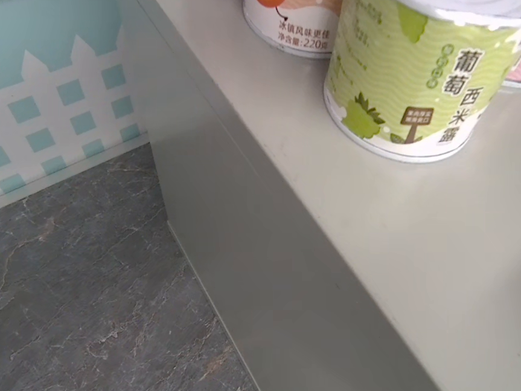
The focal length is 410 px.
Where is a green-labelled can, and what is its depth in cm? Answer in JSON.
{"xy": [433, 29], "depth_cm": 13.6}
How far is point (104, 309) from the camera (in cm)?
49.2
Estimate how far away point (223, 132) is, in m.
0.212
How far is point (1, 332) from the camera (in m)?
0.467
